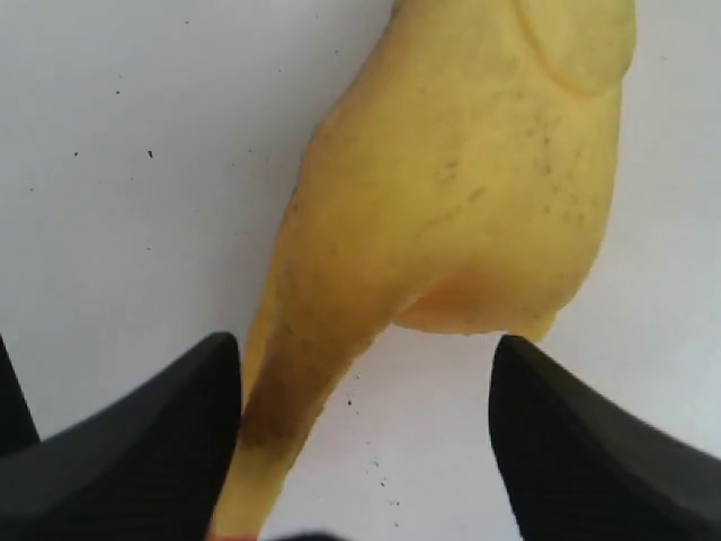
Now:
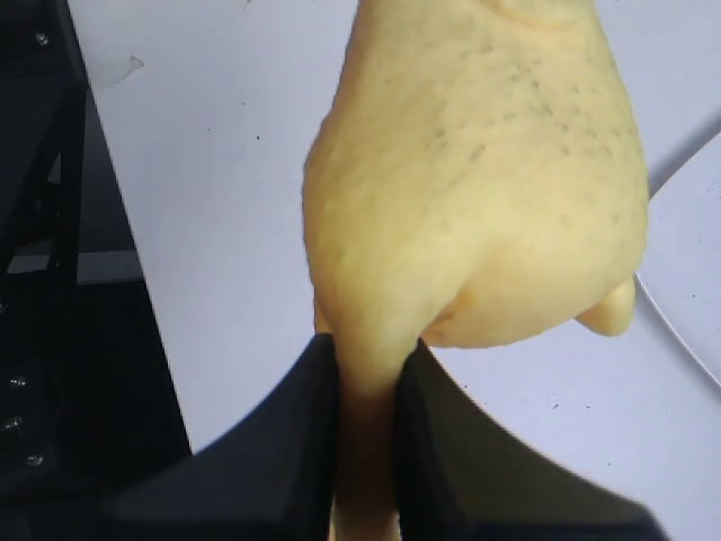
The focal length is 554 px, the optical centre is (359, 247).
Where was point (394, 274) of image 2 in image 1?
moved
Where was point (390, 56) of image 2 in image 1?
moved
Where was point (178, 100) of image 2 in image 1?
[22, 101]
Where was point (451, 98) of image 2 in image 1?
moved
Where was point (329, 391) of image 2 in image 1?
on the gripper
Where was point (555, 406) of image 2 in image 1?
out of view
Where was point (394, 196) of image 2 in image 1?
moved
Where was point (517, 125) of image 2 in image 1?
moved
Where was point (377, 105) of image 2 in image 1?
moved
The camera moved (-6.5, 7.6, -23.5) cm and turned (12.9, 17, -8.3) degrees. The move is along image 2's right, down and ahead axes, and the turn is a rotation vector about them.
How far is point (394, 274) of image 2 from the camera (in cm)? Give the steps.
Same point in image 1: it moved, so can't triangulate
Depth ~ 9.8 cm
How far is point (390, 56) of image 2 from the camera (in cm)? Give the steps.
Same point in image 1: it moved, so can't triangulate
Depth ~ 11.2 cm
